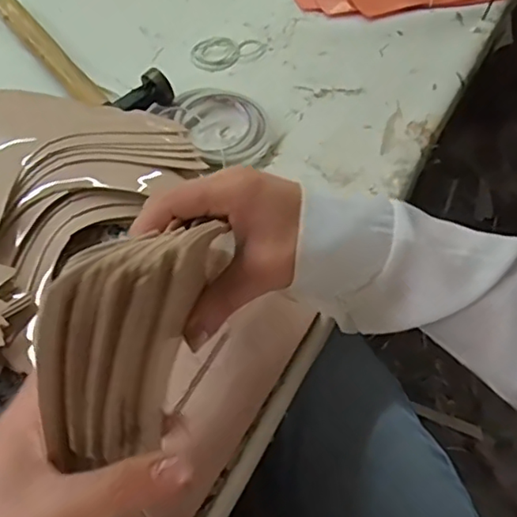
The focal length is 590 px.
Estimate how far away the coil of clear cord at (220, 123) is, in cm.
56.1
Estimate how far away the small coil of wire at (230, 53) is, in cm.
63.5
